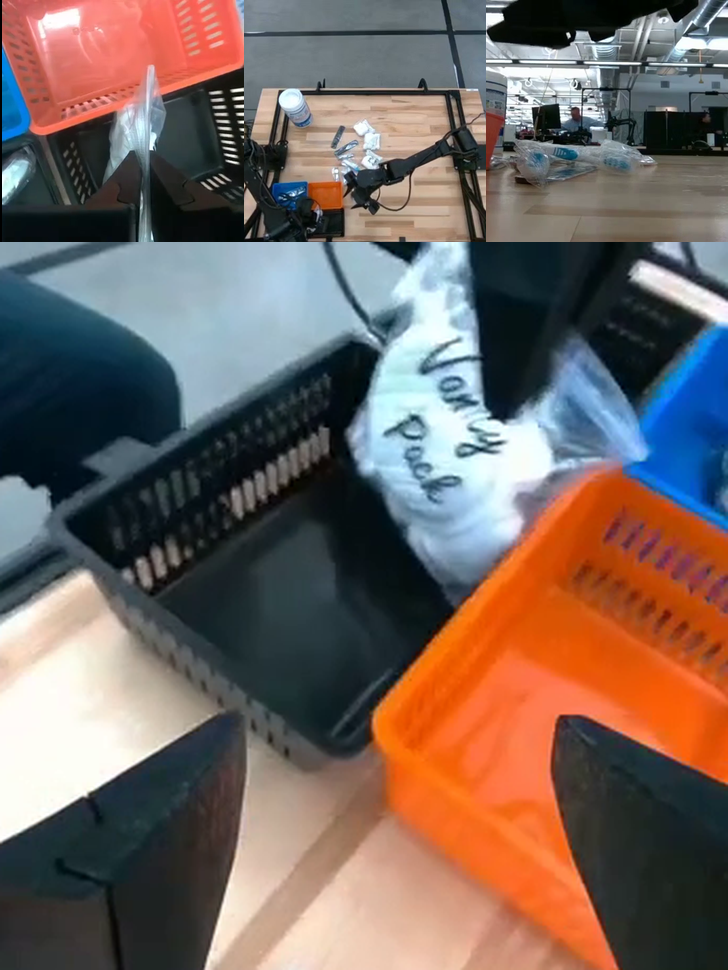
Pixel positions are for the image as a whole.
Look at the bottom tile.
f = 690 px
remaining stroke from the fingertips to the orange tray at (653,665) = 14.8 cm.
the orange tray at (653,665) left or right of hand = Right.
